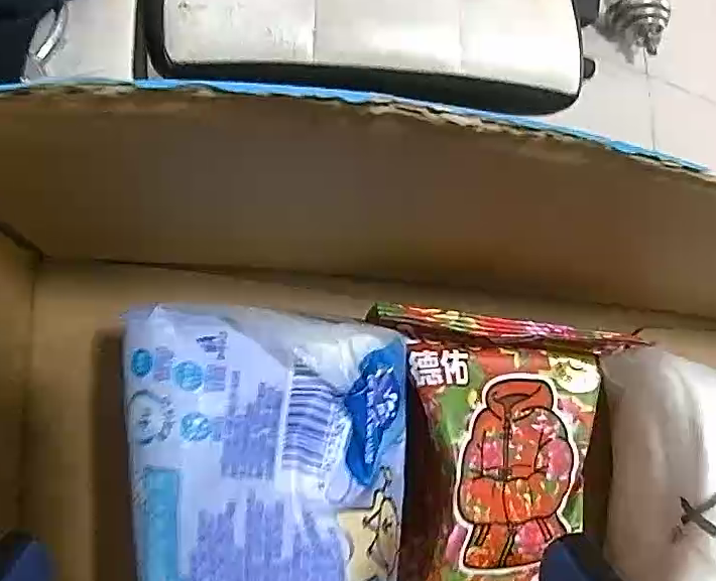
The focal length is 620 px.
(1) Please compare the box near [390, 198] and the spot at pixel [421, 457] and say which is nearer to the camera.
Solution: the box near [390, 198]
(2) Along the optical axis, what's the offset from the blue pack near [264, 495] to the spot at pixel [512, 513]? Use meters.
Solution: 0.028 m
(3) What's the distance from my viewpoint to the spot at pixel [167, 524]? Use meters.
Solution: 0.133 m
(4) Checking: how far is the spot at pixel [191, 465] from my camera right now? Use meters.
Solution: 0.136 m
(5) Is the separation between the spot at pixel [364, 424] and the camera under 0.21 m? Return a boolean.
Solution: true
